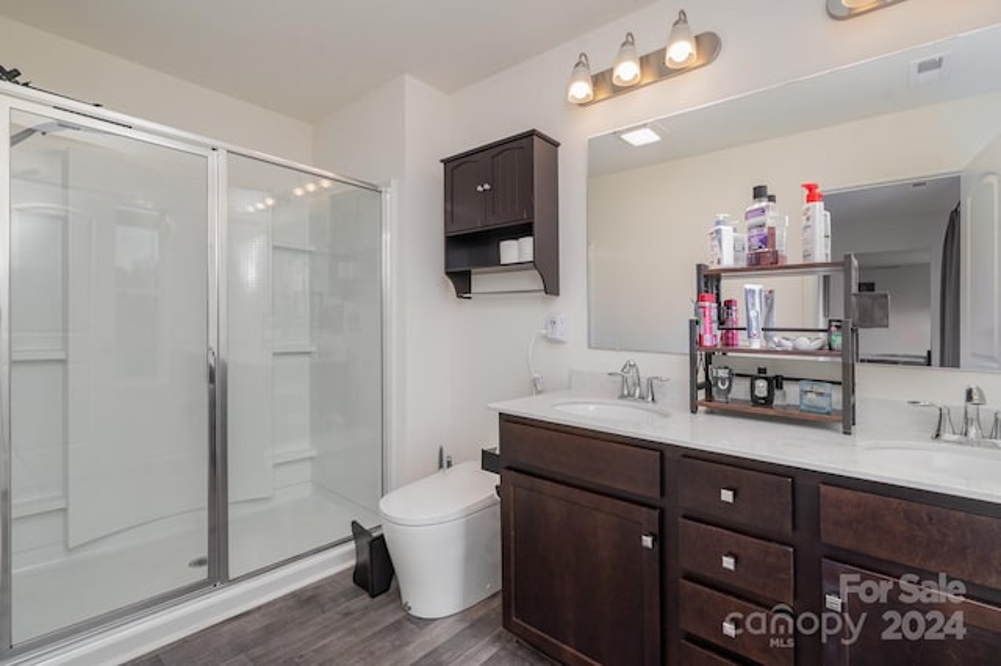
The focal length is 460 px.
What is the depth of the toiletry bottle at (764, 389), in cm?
146.7
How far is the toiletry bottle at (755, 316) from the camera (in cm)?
151.7
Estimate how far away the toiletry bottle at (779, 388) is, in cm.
149.7
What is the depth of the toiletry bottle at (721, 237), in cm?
151.3
